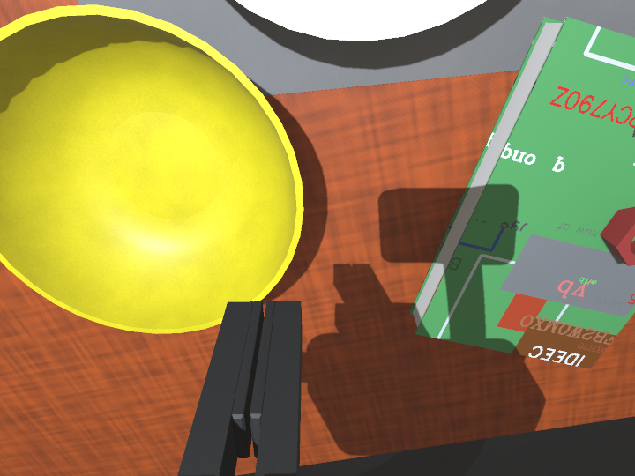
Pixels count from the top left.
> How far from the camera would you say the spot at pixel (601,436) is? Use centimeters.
roughly 147.5 cm
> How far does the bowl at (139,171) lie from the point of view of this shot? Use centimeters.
roughly 21.2 cm
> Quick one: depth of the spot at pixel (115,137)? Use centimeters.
roughly 20.3 cm
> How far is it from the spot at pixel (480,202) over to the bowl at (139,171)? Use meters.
roughly 0.174 m
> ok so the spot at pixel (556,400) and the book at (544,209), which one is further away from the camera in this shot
the spot at pixel (556,400)
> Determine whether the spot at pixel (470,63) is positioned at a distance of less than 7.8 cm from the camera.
no
